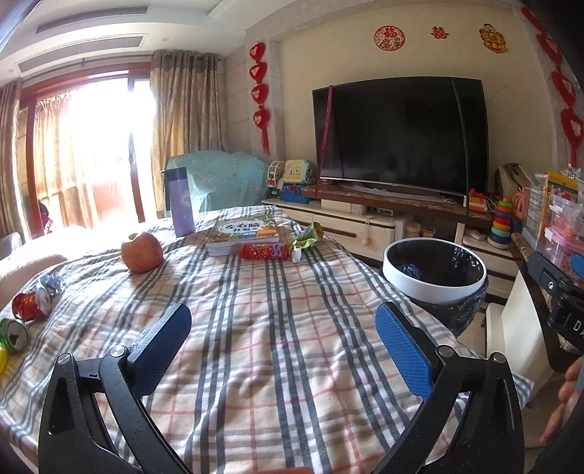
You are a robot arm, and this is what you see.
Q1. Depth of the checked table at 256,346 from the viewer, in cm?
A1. The camera is 22.6cm from the checked table at 256,346.

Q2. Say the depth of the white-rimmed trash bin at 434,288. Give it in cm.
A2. Maybe 25.1cm.

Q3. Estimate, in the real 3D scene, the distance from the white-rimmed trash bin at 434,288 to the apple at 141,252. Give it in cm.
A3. I get 50.8cm.

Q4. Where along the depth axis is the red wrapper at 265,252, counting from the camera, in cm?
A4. It's about 42.5cm away.

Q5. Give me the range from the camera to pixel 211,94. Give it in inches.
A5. Estimated at 90.7in.

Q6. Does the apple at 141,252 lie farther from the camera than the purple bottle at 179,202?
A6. No

